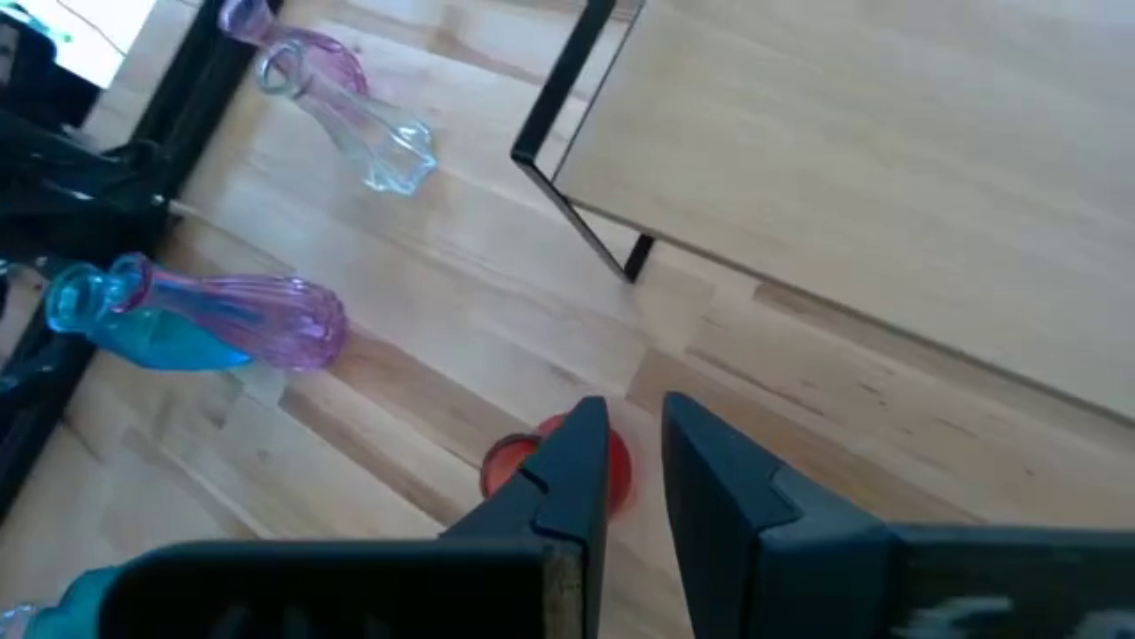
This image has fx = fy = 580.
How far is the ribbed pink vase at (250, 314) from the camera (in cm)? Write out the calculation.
Physical size: about 14.3 cm
Opposite edges: (127, 290), (344, 333)
Apparent size = sqrt((344 - 127)^2 + (333 - 290)^2) = 221 px
Depth = focal length * physical size / apparent size = 580 * 14.3 / 221 = 37.5 cm
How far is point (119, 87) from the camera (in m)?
0.593
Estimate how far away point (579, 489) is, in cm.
6.9
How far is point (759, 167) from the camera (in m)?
0.218
